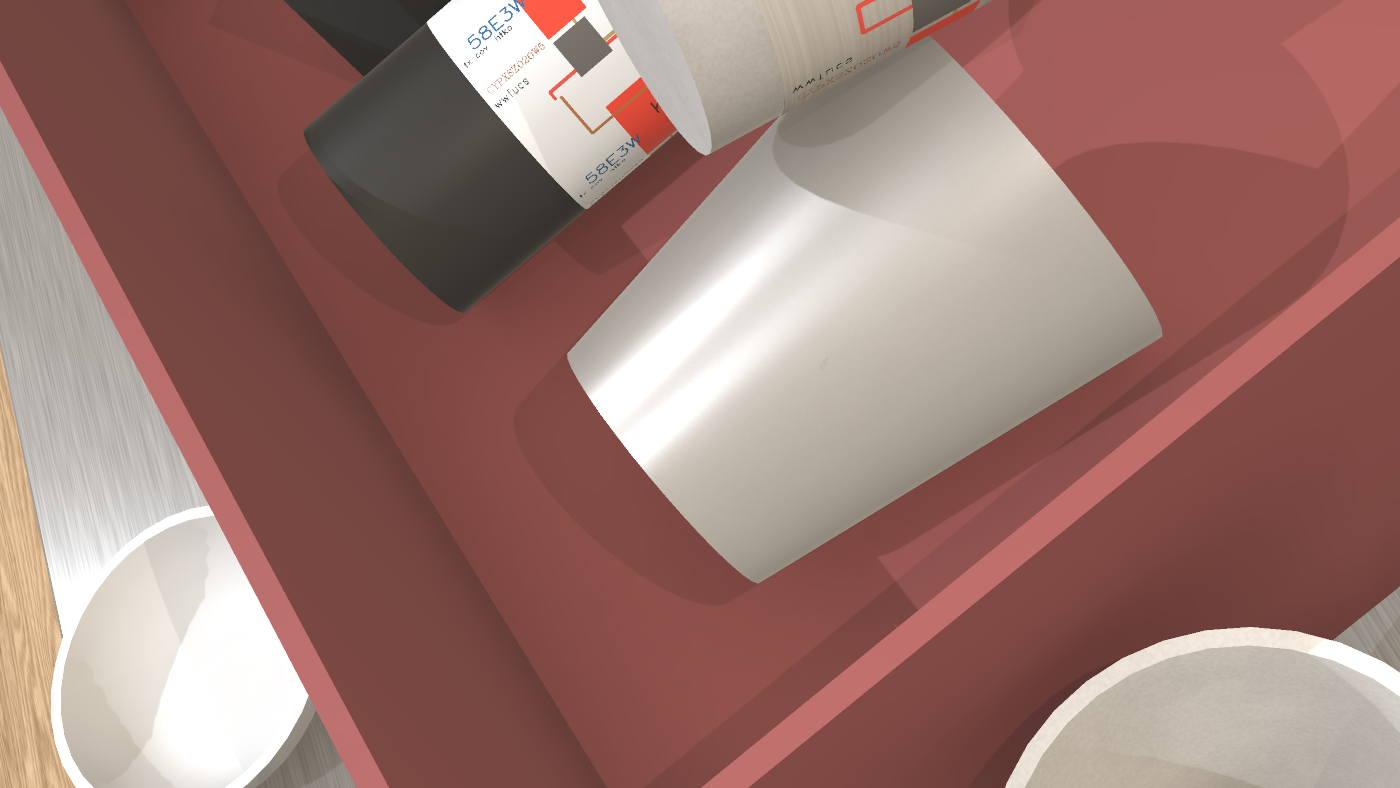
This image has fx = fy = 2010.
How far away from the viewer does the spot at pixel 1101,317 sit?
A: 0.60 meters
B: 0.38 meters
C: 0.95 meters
B
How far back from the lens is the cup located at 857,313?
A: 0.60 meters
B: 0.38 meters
B
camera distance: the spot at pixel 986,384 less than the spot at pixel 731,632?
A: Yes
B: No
A
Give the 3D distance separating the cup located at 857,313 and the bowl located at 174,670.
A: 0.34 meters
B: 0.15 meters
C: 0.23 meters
C
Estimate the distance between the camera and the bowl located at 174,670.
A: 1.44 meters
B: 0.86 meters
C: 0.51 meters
C
